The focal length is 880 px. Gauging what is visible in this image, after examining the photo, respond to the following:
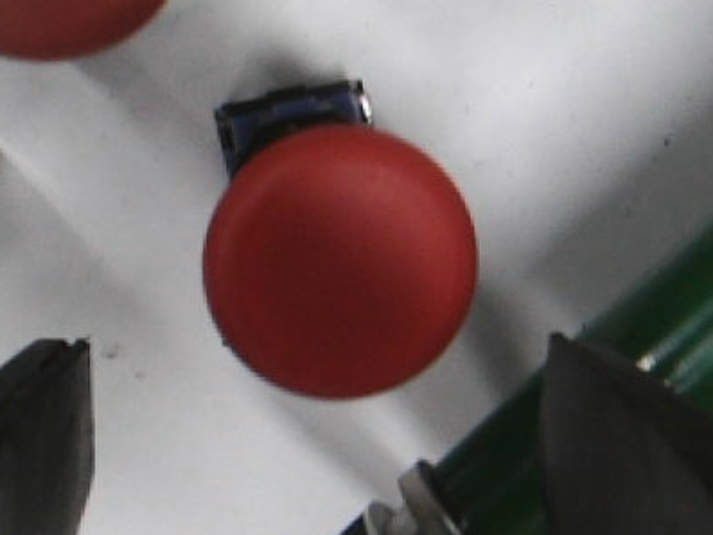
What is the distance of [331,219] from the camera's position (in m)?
0.118

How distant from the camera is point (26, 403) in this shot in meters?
0.098

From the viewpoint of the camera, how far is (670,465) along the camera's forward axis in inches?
3.56

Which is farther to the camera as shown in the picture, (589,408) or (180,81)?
(180,81)

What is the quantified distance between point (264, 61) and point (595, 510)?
11.6 centimetres

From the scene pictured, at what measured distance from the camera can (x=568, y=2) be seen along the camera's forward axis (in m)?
0.193

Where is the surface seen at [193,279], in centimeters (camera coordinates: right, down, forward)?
(-3.7, 0.3, 19.8)

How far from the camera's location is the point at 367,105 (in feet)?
0.574

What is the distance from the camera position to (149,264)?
19.5cm

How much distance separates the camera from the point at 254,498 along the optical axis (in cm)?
21.8

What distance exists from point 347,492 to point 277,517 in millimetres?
18

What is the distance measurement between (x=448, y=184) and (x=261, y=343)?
0.112ft

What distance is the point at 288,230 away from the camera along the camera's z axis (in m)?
0.118

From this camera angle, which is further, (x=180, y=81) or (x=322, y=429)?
(x=322, y=429)

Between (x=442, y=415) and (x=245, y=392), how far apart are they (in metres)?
0.049

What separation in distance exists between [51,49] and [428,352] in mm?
65

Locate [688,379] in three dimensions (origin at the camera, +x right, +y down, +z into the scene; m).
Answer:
(0.052, 0.018, 0.144)

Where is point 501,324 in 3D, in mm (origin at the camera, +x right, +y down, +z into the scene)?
(35, 13, 214)

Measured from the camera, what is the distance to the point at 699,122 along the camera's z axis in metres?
0.206

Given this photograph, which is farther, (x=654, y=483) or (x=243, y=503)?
(x=243, y=503)

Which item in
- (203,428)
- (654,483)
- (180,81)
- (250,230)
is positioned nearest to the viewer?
(654,483)

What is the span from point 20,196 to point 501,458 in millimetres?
112

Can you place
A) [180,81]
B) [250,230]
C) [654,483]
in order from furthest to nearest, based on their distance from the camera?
[180,81] → [250,230] → [654,483]
